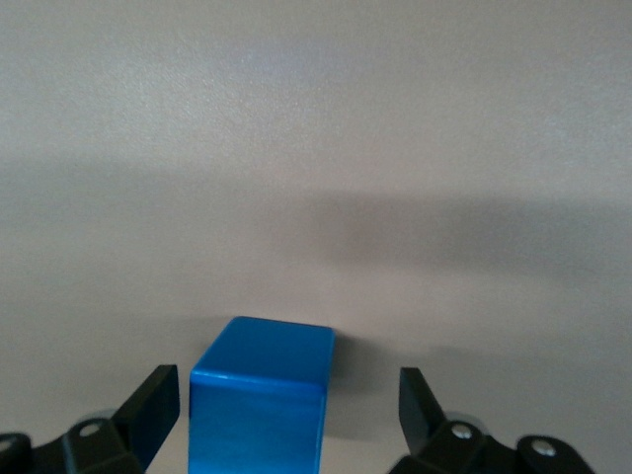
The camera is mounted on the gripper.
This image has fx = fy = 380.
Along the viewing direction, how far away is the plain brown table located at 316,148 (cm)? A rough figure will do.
around 16 centimeters
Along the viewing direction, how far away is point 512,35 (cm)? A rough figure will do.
around 14 centimeters
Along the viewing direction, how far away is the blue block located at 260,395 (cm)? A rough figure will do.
around 13 centimeters
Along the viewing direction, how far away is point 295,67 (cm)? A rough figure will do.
around 15 centimeters
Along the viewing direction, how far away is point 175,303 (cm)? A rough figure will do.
around 18 centimeters
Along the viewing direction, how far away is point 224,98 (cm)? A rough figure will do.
around 16 centimeters
